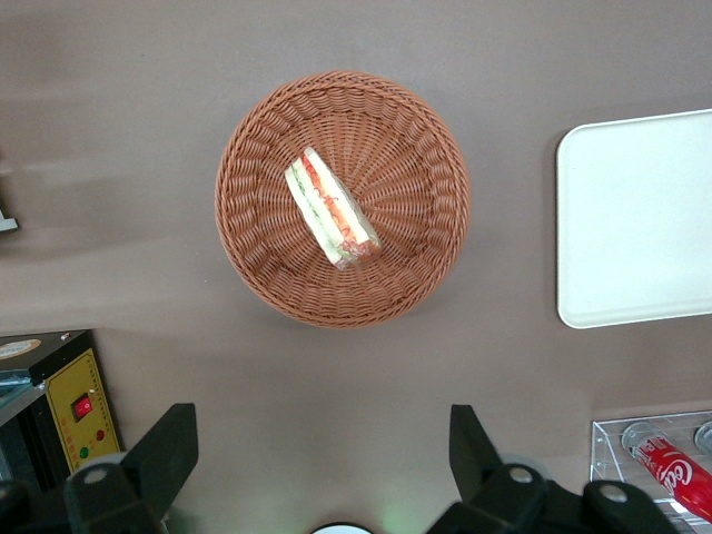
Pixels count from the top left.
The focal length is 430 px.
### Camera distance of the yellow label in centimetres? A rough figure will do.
Roughly 52 cm from the viewpoint.

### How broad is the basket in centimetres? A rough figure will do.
I'd put it at 29 cm.

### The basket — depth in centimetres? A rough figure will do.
51 cm, roughly.

